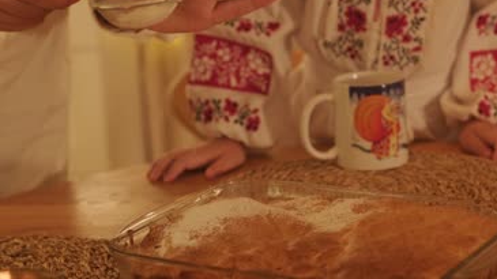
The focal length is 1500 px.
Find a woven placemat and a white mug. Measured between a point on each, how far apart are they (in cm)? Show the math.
Woven placemat: at (426, 181), depth ≈ 155.9 cm
White mug: at (364, 121), depth ≈ 161.7 cm
Difference across the image ≈ 8.8 cm
Depth difference = 161.7 − 155.9 = 5.8 cm
Straight-line distance = √(difference across the image² + depth difference²) = √(8.8² + 5.8²) = 10.5 cm
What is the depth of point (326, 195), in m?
1.257
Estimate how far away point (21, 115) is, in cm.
178.9
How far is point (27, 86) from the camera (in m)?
1.788
